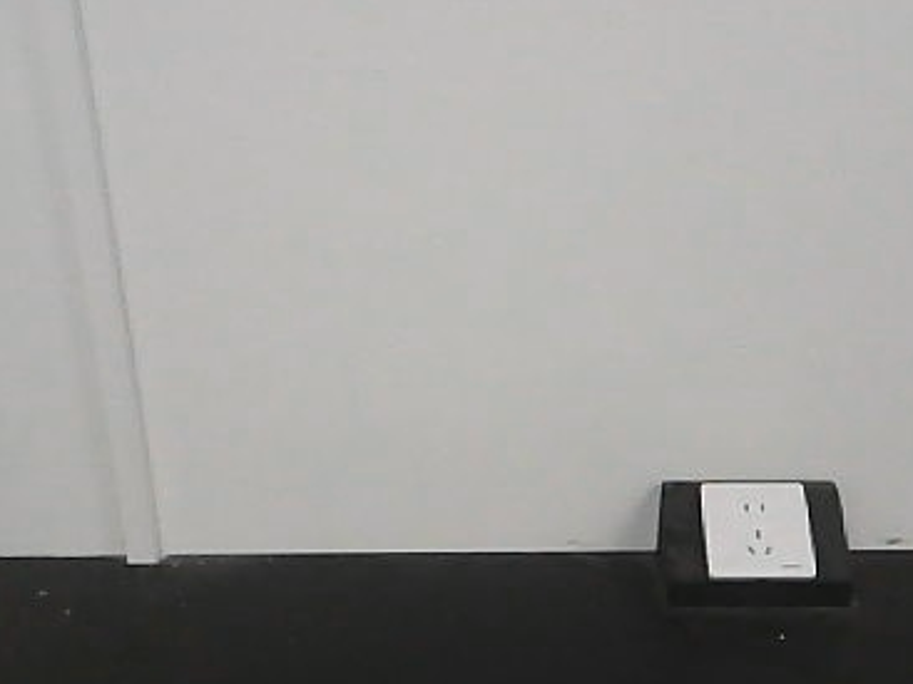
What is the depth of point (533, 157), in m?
0.91
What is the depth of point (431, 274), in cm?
94.9
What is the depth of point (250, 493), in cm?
101.9
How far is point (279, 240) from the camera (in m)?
0.93
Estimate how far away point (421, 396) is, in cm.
99.6
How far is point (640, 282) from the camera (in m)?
0.95
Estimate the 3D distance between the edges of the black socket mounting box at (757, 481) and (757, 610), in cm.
11.0
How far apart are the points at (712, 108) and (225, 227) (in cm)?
37.7
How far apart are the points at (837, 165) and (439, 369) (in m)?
0.34
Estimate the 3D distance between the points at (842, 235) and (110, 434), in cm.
60.5
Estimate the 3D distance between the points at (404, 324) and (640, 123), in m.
0.24
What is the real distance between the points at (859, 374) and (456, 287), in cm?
33.1
